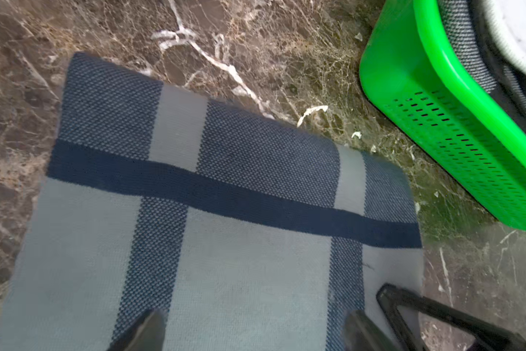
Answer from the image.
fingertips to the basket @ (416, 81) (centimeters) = 20.9
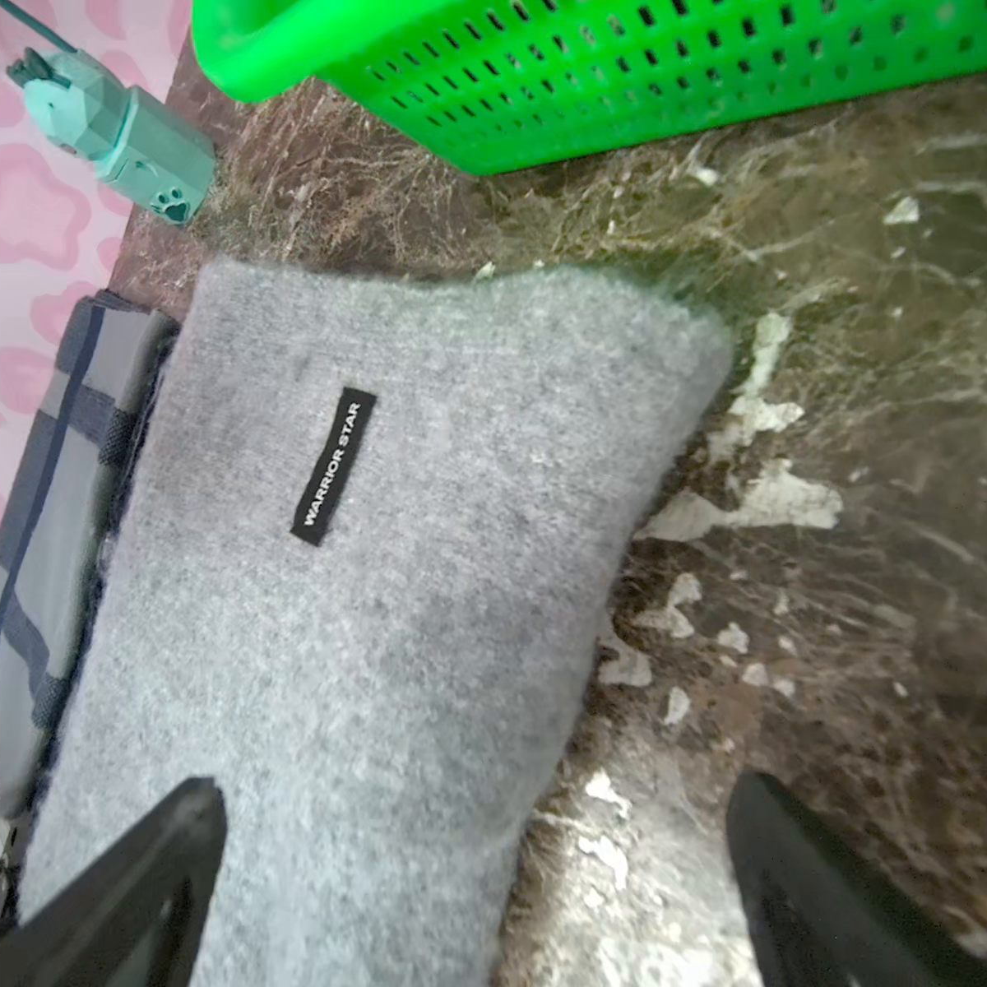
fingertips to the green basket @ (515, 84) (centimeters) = 16.7
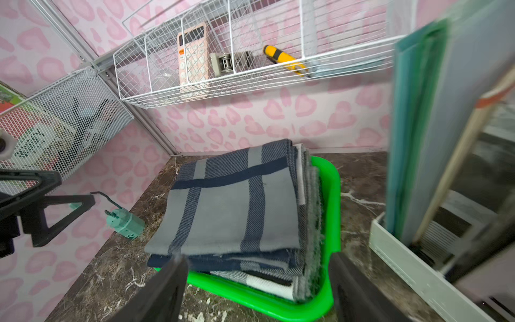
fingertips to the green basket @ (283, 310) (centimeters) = 19.4
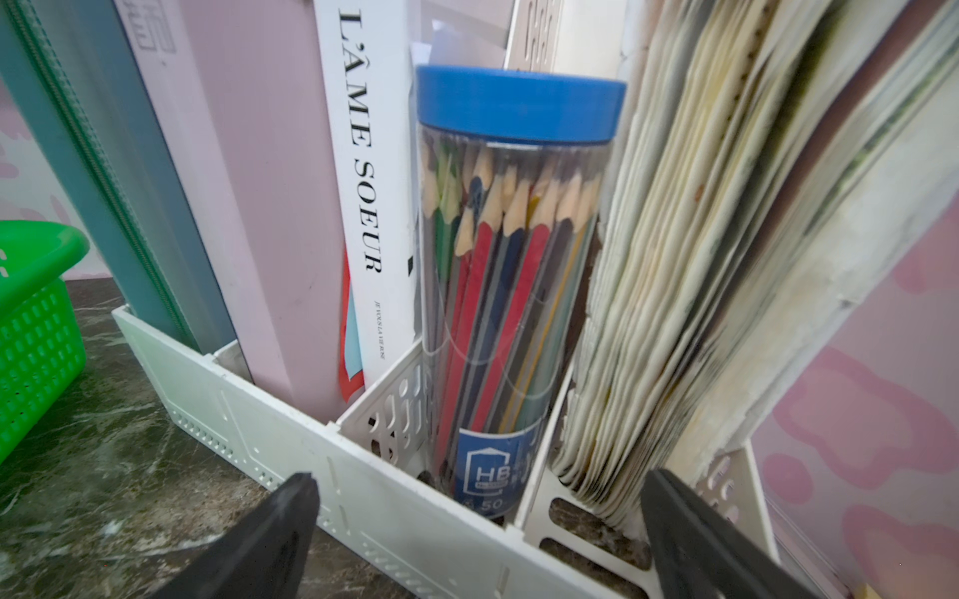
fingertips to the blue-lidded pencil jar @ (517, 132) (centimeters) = 9.3
